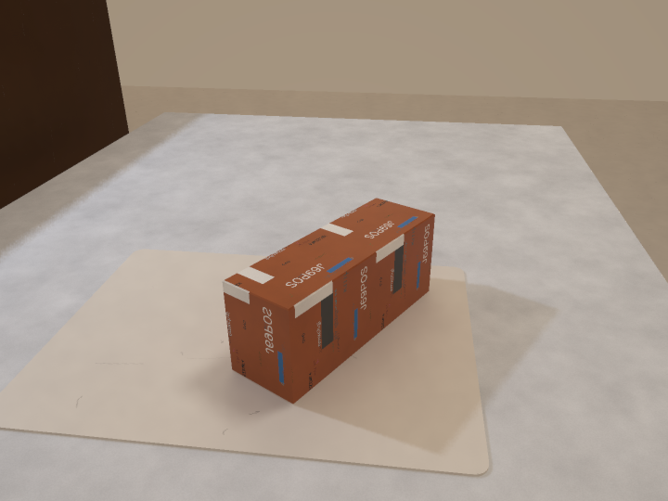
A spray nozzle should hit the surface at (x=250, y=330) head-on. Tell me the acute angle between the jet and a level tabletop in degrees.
0°.
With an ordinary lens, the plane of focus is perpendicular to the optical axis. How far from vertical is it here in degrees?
27°.
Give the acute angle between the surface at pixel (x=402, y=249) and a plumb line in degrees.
0°.
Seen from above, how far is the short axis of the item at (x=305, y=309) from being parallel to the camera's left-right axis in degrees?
38°.
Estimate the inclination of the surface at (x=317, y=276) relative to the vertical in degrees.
90°.
